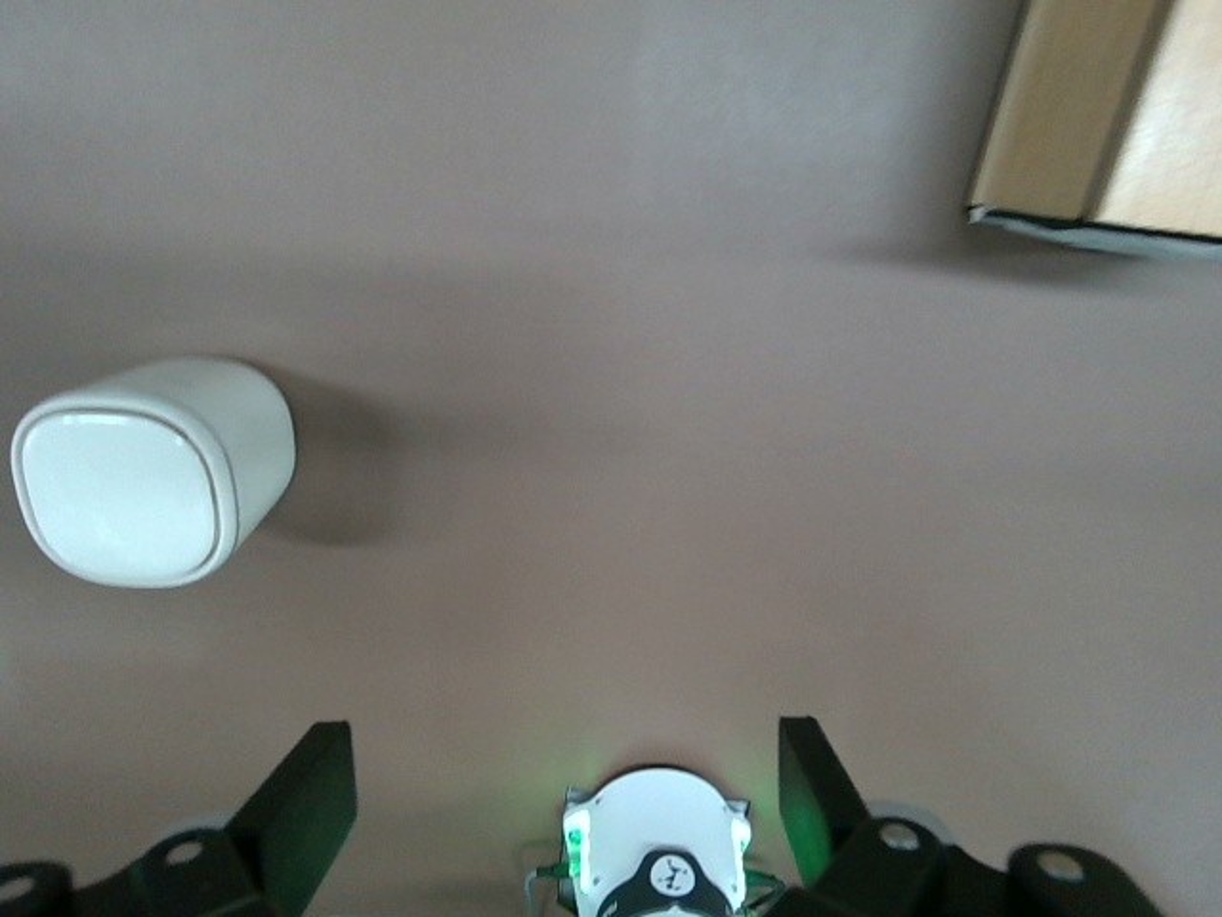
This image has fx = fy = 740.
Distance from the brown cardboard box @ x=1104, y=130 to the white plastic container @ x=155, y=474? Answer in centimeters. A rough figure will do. roughly 58 cm
